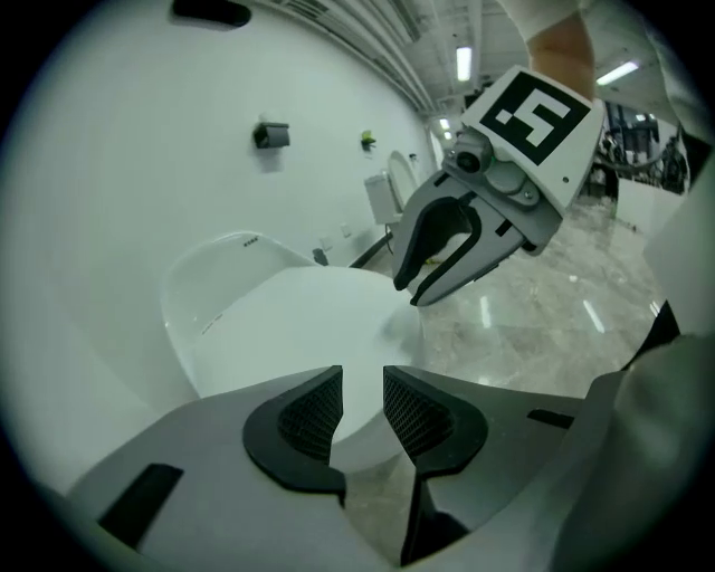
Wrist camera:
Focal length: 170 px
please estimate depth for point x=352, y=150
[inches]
51.3 in
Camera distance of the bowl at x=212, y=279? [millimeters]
359 mm
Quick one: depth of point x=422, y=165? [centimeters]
336.9 cm
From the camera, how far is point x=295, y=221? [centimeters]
92.5 cm
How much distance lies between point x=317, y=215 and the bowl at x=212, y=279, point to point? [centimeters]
83.7 cm
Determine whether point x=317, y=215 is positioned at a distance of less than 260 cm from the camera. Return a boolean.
true
